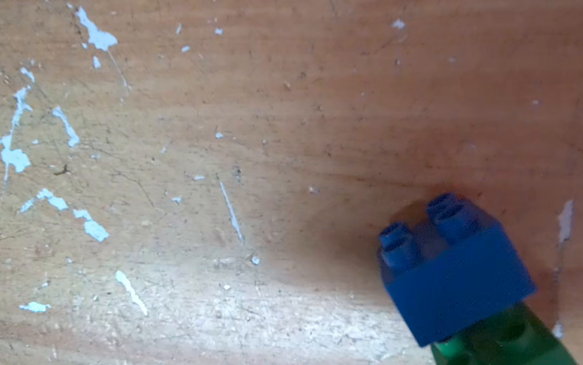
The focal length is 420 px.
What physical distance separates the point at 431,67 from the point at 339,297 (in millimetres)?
76

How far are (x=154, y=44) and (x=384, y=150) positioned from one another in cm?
8.4

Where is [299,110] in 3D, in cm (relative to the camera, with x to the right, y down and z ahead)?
(0.2, -2.2, 14.1)

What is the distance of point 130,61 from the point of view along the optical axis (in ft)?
0.479

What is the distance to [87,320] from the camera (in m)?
0.162

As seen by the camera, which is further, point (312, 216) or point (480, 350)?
point (312, 216)

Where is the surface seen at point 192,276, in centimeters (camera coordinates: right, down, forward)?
(-3.8, 3.3, 15.4)

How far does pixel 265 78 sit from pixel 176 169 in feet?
0.142

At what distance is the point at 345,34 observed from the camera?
13.7 centimetres

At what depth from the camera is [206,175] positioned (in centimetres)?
14.8

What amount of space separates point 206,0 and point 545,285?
139 mm

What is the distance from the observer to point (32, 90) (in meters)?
0.152

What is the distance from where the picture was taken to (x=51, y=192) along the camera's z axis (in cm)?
15.7

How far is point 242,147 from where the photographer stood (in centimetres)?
14.5

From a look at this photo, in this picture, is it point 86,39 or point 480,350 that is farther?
point 86,39

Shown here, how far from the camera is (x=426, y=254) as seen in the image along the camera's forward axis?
11.4 centimetres

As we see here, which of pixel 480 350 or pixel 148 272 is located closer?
pixel 480 350

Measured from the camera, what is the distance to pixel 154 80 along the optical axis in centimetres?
14.6

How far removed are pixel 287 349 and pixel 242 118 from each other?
8.0cm

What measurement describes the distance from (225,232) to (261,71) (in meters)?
0.053

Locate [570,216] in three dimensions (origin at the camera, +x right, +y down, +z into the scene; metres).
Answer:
(0.085, 0.010, 0.135)
